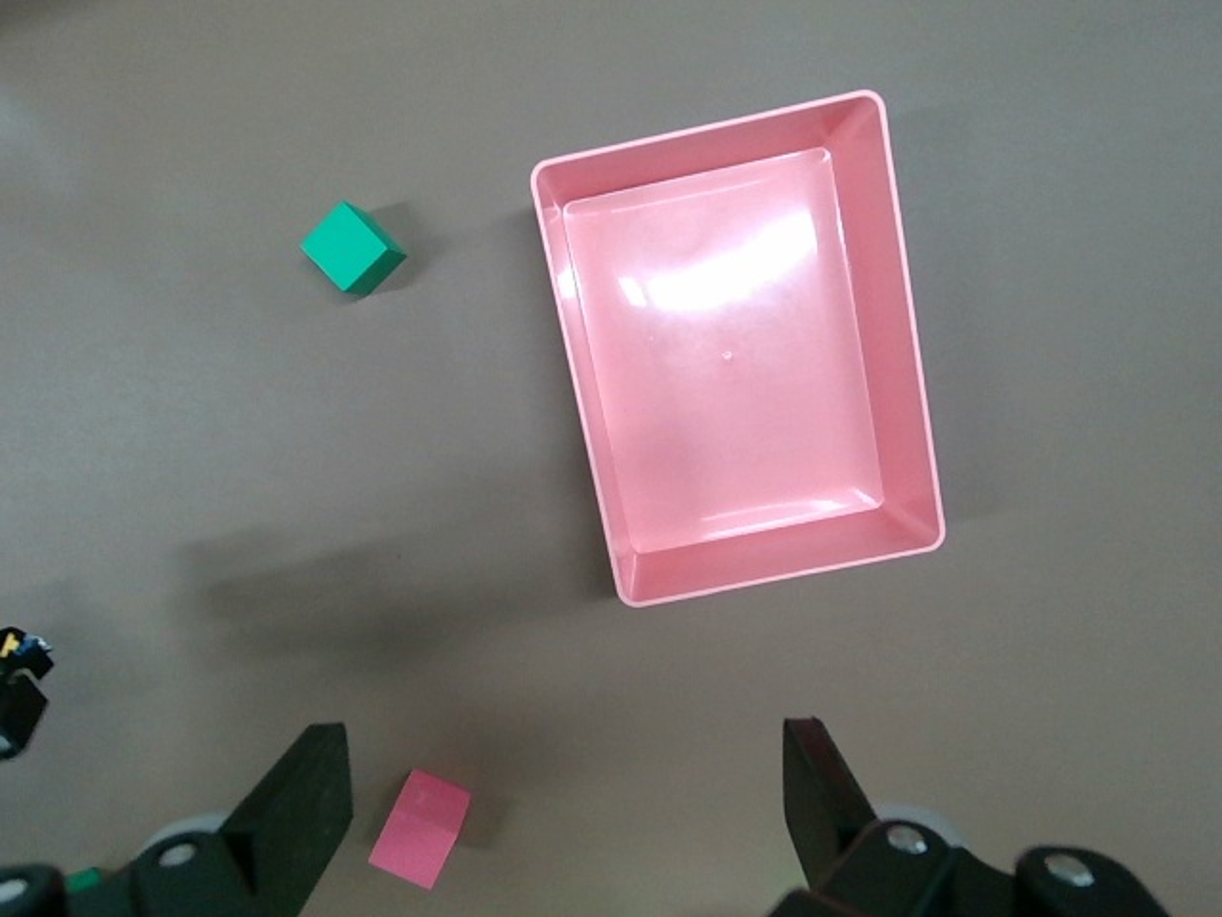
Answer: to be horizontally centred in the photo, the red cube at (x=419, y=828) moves right.
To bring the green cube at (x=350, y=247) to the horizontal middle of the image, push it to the right.
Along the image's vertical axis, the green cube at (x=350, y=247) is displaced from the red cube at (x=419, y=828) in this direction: up.
